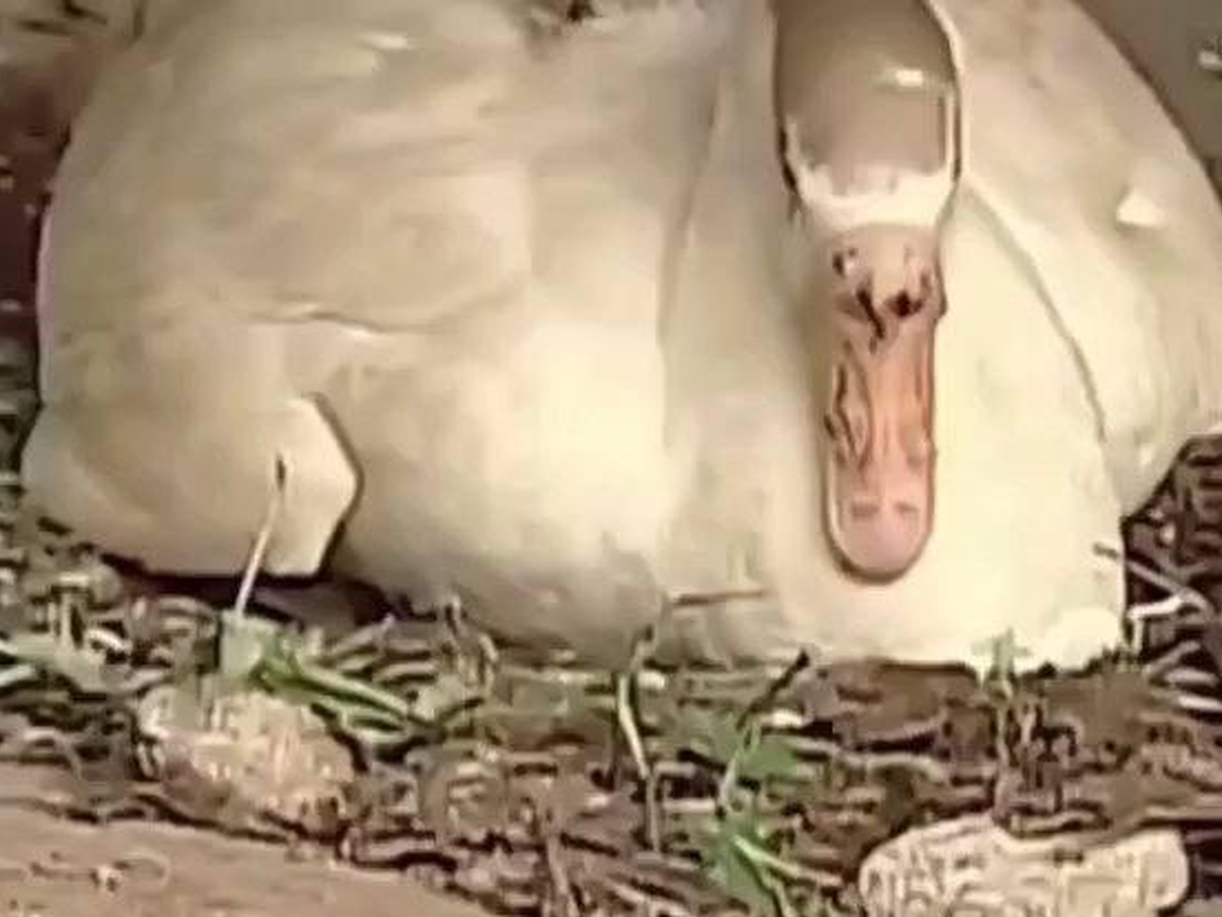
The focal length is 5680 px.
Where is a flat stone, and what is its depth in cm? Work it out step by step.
Pixel: (1019, 895)
Edges: (860, 895), (1187, 887)
Apparent size = √((1187 − 860)² + (895 − 887)²) = 327 px
Real size ≈ 8.3 cm
Distance = focal length × real size / apparent size = 5680 × 8.3 / 327 = 144.2 cm
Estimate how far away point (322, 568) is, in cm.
146.7
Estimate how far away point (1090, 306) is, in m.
1.49
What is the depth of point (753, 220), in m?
1.47
